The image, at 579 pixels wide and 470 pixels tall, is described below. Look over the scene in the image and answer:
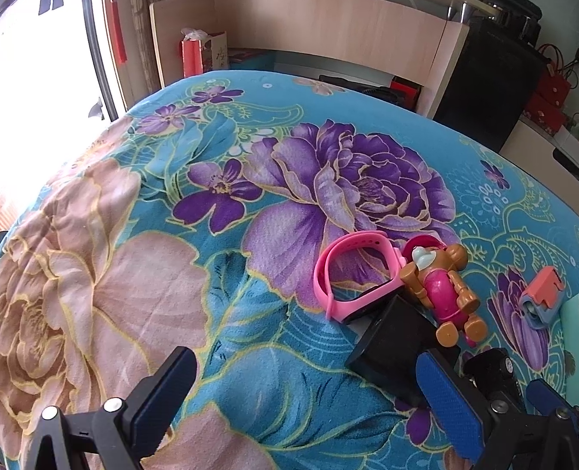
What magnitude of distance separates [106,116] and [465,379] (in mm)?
1733

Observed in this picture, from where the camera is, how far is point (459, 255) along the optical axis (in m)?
0.137

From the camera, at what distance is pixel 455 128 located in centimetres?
97.8

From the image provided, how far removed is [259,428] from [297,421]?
0.79 inches

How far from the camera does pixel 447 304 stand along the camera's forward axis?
0.113 m

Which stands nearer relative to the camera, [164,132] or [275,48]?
[164,132]

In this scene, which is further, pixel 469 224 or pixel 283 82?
pixel 283 82

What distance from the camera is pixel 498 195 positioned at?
22.9cm

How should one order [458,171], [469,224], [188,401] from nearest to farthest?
[188,401], [469,224], [458,171]

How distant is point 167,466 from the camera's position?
0.087m

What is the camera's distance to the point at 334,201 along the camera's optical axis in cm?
20.0

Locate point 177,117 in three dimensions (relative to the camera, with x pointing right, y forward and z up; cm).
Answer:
(-13.2, 27.1, 14.2)

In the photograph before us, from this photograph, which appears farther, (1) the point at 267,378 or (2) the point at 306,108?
(2) the point at 306,108

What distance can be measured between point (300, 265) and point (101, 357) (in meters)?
0.142

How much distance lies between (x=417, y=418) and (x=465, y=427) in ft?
0.237

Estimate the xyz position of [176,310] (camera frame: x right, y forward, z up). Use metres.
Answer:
(-0.068, 0.142, -0.043)

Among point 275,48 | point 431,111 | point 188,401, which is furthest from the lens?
point 275,48

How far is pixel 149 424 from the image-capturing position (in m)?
0.061

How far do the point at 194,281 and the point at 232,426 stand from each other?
0.088 meters

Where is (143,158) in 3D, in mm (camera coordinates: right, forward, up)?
(-139, 218, 77)

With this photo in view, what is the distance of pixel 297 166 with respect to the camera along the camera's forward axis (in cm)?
22.3

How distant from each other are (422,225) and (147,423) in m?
0.218

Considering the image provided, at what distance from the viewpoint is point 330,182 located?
0.213 metres
